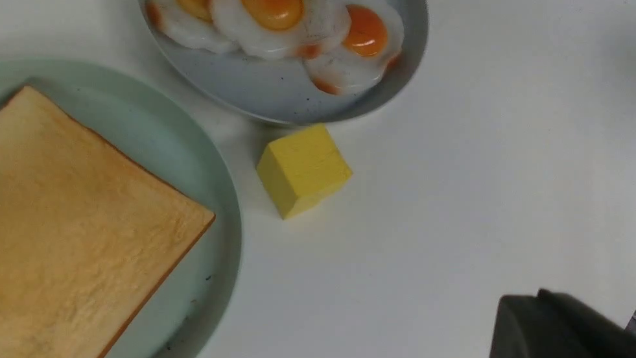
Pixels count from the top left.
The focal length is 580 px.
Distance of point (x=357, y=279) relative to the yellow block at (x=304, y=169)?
~7.1 cm

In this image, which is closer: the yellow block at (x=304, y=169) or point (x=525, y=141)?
the yellow block at (x=304, y=169)

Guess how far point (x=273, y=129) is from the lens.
34.8 cm or so.

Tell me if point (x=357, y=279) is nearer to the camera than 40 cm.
yes

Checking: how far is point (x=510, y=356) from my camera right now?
Approximately 10.3 cm.

